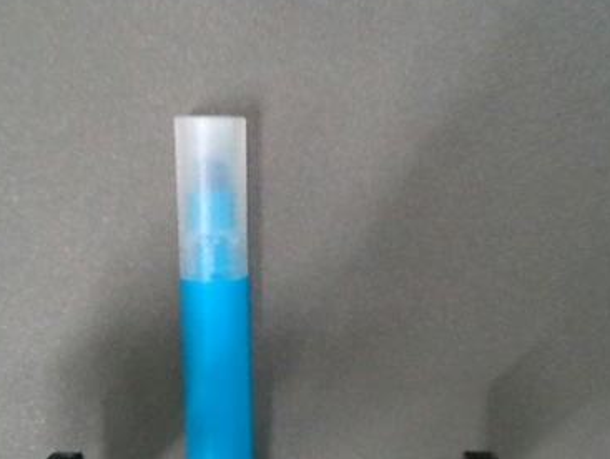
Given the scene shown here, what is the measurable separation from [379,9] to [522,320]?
0.259 feet

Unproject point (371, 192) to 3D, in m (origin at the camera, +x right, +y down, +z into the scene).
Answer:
(0.015, -0.008, 0.148)

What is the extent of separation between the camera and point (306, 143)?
0.479 ft

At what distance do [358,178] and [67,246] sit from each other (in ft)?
0.23

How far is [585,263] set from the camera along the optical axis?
151 mm

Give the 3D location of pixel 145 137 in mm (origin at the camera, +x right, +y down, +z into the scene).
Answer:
(-36, -21, 145)

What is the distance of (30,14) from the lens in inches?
5.53

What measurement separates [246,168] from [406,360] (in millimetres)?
59

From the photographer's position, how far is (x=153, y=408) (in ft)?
0.50

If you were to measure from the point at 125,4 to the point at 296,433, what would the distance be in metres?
0.11

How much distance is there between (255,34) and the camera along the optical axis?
142 mm

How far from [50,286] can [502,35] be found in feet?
0.39

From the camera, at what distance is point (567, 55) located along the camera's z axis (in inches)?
5.69

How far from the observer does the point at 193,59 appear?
0.468 feet

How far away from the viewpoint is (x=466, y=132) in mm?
146

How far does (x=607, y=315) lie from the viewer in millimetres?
152

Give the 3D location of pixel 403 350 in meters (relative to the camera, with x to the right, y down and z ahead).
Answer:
(0.023, 0.029, 0.153)

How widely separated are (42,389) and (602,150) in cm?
14.2
